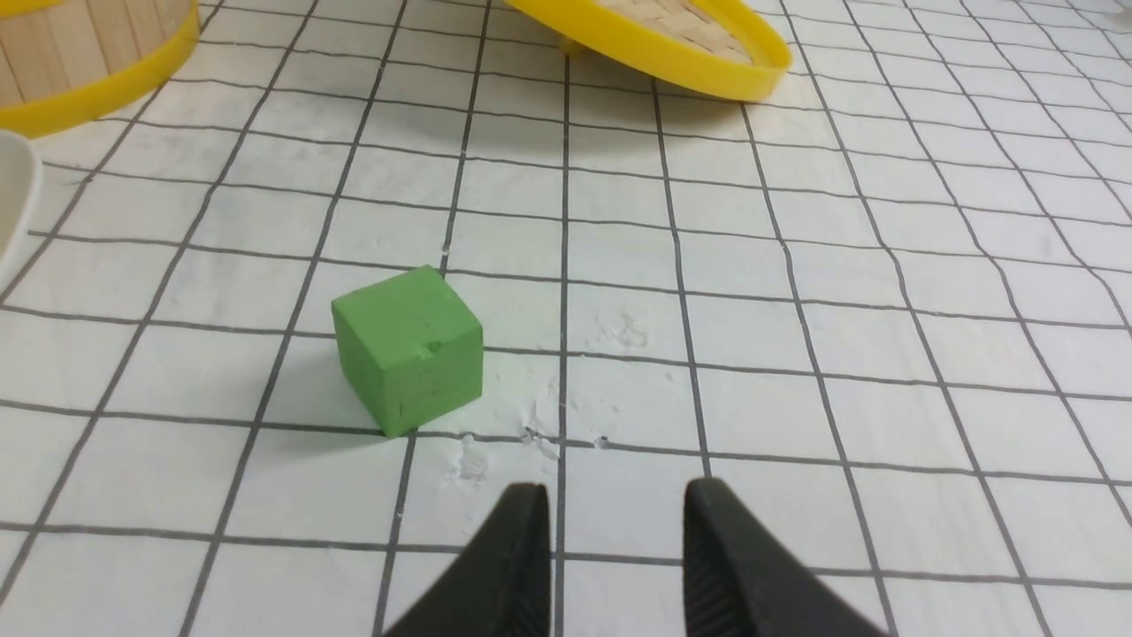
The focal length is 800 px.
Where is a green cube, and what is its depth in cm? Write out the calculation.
Pixel: (407, 326)
Edge pixels: (380, 282), (443, 413)
Size in the image = √((443 - 380)² + (413 - 282)²) = 145 px
Physical size ≈ 4.6 cm
Distance from the camera = focal length × physical size / size in the image = 800 × 4.6 / 145 = 25.4 cm
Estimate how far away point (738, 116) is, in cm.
42.4
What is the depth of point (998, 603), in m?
0.24
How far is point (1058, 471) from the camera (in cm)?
27.4
